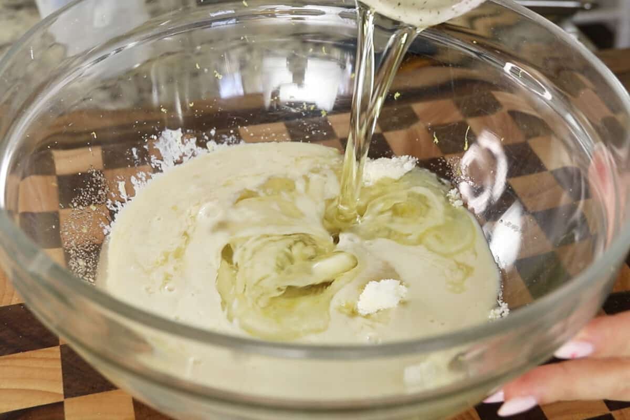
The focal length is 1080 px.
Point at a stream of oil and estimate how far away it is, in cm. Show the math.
Pixel: (369, 101)
Endpoints: (343, 221), (390, 21)
Size in the image = sqrt((390 - 343)^2 + (221 - 21)^2) = 205 px
True size: about 9.0 cm
Distance from the camera = focal length * true size / size in the image = 1080 * 9.0 / 205 = 47.4 cm
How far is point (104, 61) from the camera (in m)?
0.474
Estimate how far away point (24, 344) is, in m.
0.422
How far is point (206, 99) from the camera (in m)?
0.503
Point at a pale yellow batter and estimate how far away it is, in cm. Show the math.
Pixel: (298, 249)
Endpoints: (109, 237), (494, 265)
Size in the image = sqrt((494 - 109)^2 + (265 - 237)^2) = 386 px
True size: about 16.4 cm
Distance from the camera = focal length * true size / size in the image = 1080 * 16.4 / 386 = 45.9 cm
